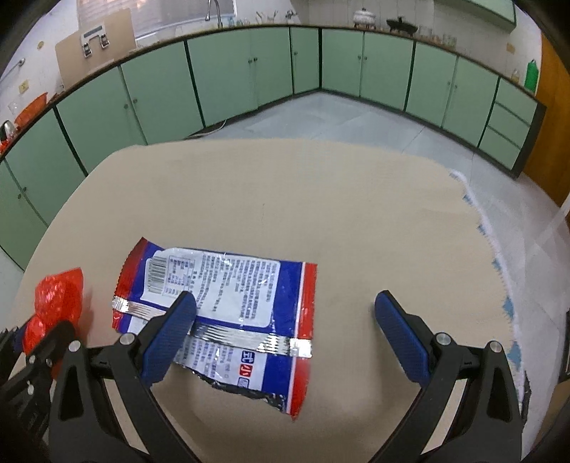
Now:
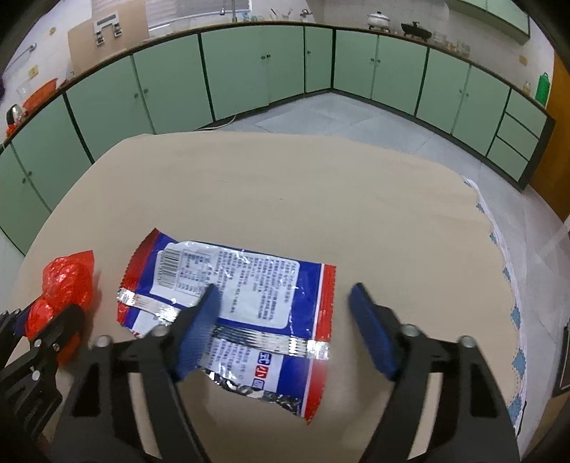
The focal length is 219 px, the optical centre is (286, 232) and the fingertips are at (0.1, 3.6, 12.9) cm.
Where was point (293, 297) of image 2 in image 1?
[275, 295]
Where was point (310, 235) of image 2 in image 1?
[292, 235]
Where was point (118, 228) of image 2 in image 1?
[110, 239]
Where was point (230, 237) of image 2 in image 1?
[215, 241]
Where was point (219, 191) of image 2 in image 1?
[204, 197]
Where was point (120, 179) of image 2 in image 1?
[111, 191]
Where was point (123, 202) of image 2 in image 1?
[114, 214]
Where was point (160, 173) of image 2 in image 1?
[149, 183]
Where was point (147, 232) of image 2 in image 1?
[136, 241]
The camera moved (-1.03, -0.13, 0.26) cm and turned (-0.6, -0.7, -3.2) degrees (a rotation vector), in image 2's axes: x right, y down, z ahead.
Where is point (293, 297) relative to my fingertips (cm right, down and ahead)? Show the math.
Match in image 1: (275, 295)
Lens distortion: small
Without the rotation = (275, 295) rotated by (0.6, 0.7, 3.2) degrees = (274, 292)
Shift in x = 274 - 293 = -19 px
Pixels from centre = 274 - 286 = -12 px
Depth = (focal length * move right - pixels from centre * move ahead) / shift = (219 * (-1.03) - (-12) * 0.26) / (-19) = (-225.57 - (-3.12)) / (-19) = -222.45 / (-19) = 11.7 cm
Right of the camera = (x - centre x) * depth / focal length = (293 - 286) * 11.7 / 219 = 0.4 cm
Down from the camera = (y - centre y) * depth / focal length = (297 - 232) * 11.7 / 219 = 3.5 cm
Offset = (right, down, depth) - fingertips = (0.4, 3.5, 11.7) - (0.1, 3.6, 12.9) = (0.3, -0.1, -1.2) cm
Between the fingers? yes
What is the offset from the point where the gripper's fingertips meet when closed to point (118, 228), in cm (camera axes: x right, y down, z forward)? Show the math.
Match in image 1: (110, 239)
Lens distortion: too large to triangulate
Depth: about 15.3 cm
Right of the camera: about -15.1 cm
Down from the camera: about -0.4 cm
Offset = (right, down, depth) - fingertips = (-15.1, -0.4, 15.3) - (0.1, 3.6, 12.9) = (-15.2, -4.0, 2.4) cm
Between the fingers? no
